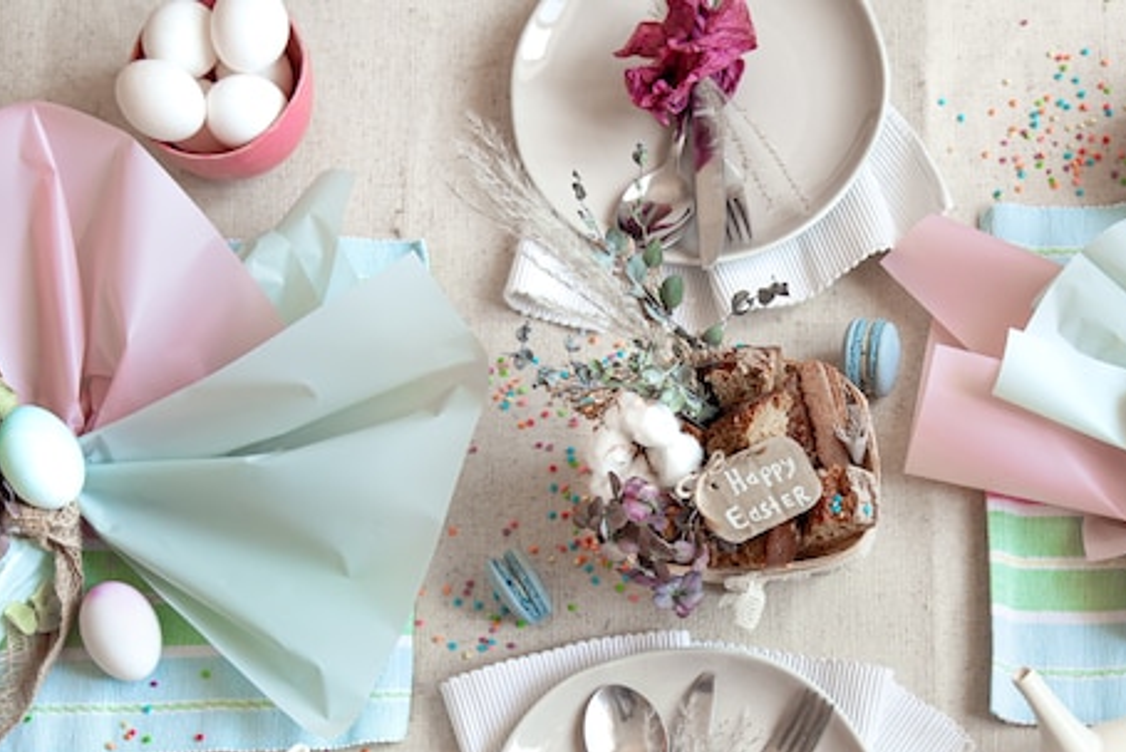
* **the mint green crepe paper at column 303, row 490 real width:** 0.24 m.
